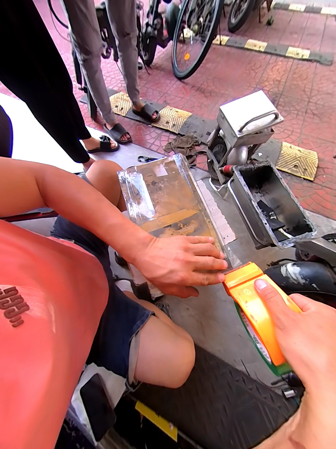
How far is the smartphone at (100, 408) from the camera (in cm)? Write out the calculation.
Opposite edges: (95, 373), (98, 441)
True span across the line of sight ≈ 25.5 cm
Span in the image = √((98 - 95)² + (441 - 373)²) = 68 px
Focal length ≈ 150 px
Distance = focal length · true span / span in the image = 150 · 25.5 / 68 = 56.2 cm
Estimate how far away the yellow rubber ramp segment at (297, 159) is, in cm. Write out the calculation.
Opposite edges: (279, 155), (317, 168)
True span across the line of sight ≈ 28.5 cm
Span in the image = √((317 - 279)² + (168 - 155)²) = 40 px
Distance = focal length · true span / span in the image = 150 · 28.5 / 40 = 106.9 cm
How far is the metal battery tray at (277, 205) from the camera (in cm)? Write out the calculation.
Opposite edges: (249, 164), (290, 247)
True span across the line of sight ≈ 42.9 cm
Span in the image = √((290 - 249)² + (247 - 164)²) = 93 px
Distance = focal length · true span / span in the image = 150 · 42.9 / 93 = 69.2 cm
